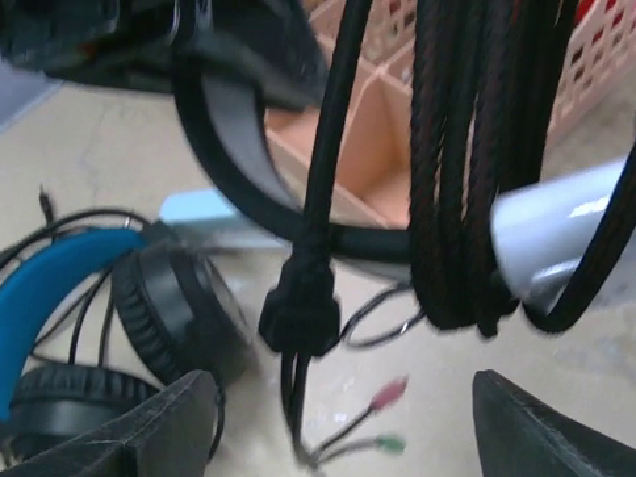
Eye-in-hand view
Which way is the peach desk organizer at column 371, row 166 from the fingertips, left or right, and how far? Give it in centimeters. 1.9 centimeters right or so.
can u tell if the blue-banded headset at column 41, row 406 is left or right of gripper Left, I think.
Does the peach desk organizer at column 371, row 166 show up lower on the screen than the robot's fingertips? No.
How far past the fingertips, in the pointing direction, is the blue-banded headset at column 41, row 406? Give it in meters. 0.071 meters along the approach axis.
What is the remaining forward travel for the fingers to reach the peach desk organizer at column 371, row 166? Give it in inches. Around 10.8 inches to go.
